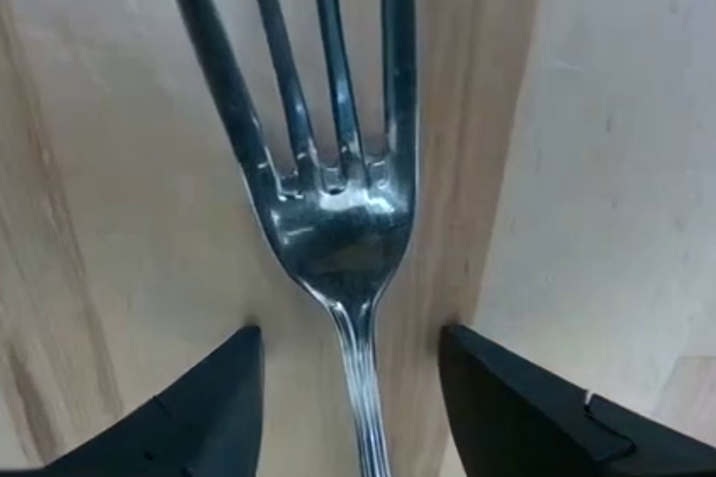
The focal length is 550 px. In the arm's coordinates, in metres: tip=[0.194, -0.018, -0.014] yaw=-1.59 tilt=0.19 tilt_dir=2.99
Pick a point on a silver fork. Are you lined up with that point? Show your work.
Silver fork: pixel (341, 230)
Spot straight below the gripper: (365, 354)
Gap right in the picture ≈ -0.006 m
Gap up in the picture ≈ 0.029 m
Picture right, in the arm's axes = (cos(yaw), sin(yaw)) = (cos(-1.59), sin(-1.59)) = (-0.019, -1.000)
Picture up, in the arm's axes = (-sin(yaw), cos(yaw)) = (1.000, -0.019)
Move = gap right · picture right + gap up · picture up = -0.006 · (-0.019, -1.000) + 0.029 · (1.000, -0.019) = (0.029, 0.005) m
Goal = tip + move = (0.194, -0.018) + (0.029, 0.005) = (0.223, -0.013) m
Distance to move = √(0.029² + 0.005²) = 0.029 m
Lined up (within 0.02 m)? 0.029 ≥ 0.02, so no
